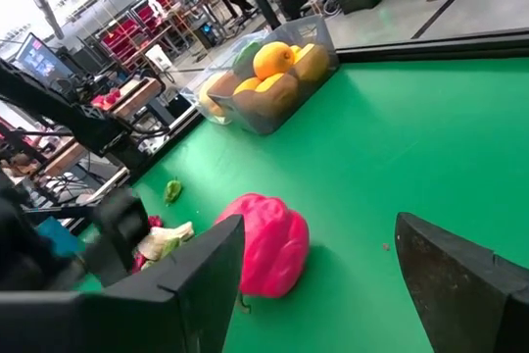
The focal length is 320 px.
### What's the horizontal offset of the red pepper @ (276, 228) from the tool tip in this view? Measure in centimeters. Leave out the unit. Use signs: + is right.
-1.9

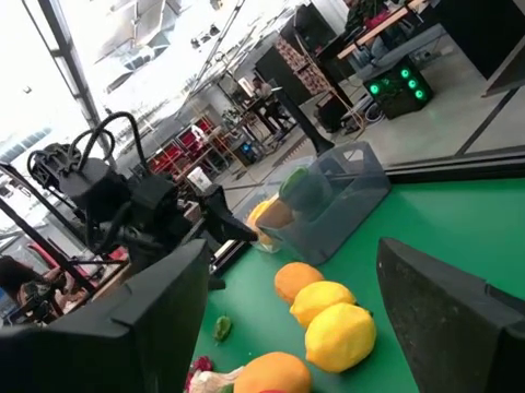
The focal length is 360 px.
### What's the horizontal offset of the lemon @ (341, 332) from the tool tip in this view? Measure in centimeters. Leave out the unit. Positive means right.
6.2

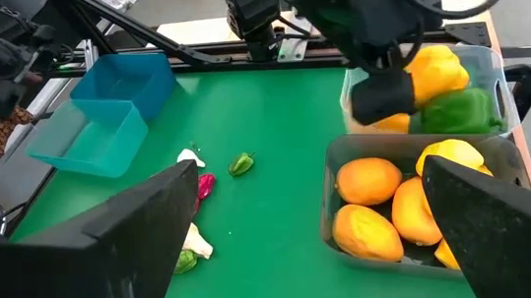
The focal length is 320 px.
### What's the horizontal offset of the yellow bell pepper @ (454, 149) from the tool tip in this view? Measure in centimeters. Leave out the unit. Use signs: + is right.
18.4

